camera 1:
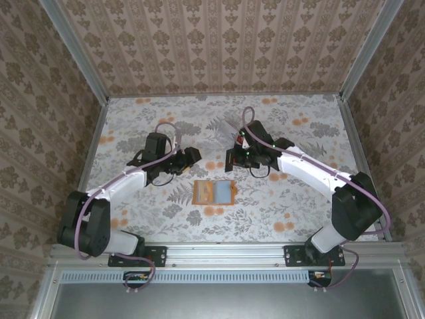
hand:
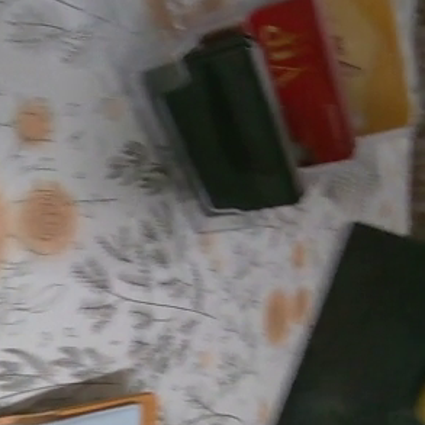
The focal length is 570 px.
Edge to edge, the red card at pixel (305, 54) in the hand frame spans 2.7 centimetres.
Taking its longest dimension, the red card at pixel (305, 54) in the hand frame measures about 8.1 centimetres.
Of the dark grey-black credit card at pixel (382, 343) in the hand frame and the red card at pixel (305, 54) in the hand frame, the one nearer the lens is the dark grey-black credit card.
